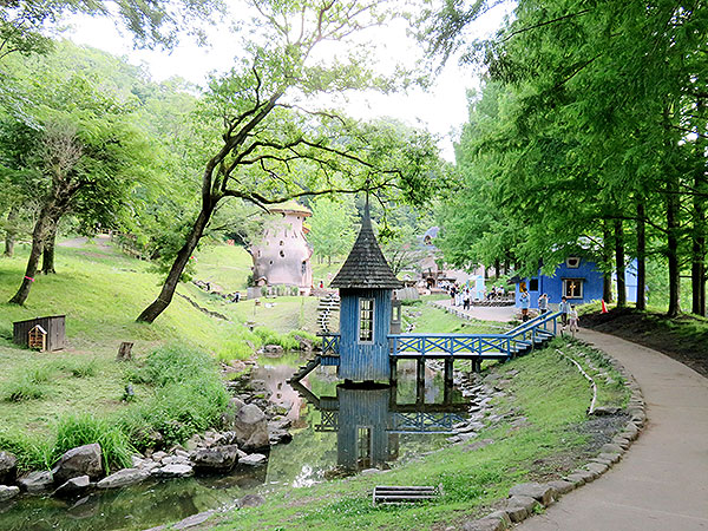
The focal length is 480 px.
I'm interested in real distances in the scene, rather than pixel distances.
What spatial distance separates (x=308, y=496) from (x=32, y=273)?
47.1ft

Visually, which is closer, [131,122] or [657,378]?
[657,378]

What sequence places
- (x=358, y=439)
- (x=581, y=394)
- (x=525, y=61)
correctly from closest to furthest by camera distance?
(x=525, y=61)
(x=581, y=394)
(x=358, y=439)

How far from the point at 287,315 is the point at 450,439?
2141 centimetres

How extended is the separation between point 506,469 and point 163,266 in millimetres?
17426

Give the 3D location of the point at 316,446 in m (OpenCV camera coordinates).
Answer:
(-0.90, 4.37, 11.61)

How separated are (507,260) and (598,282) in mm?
4964

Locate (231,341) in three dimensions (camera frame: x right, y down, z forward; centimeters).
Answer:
(-571, 356, 2253)

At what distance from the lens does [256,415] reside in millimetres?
11500

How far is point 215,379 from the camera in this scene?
1457 centimetres

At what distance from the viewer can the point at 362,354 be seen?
17844 millimetres

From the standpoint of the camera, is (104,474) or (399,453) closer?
(104,474)

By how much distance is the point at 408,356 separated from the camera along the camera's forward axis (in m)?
18.0

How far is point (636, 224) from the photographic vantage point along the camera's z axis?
1781 centimetres

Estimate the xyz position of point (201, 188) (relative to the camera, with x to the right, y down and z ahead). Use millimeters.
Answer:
(-6225, -3149, 19625)

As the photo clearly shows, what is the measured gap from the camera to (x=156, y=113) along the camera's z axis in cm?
5047

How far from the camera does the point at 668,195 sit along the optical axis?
14.0 m

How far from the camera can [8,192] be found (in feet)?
49.8

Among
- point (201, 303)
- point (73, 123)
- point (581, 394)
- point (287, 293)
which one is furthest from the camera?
point (287, 293)

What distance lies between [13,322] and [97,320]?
3.69 m

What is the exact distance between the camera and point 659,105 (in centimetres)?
670

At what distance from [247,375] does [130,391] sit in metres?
7.36

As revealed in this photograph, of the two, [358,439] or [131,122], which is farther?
[131,122]
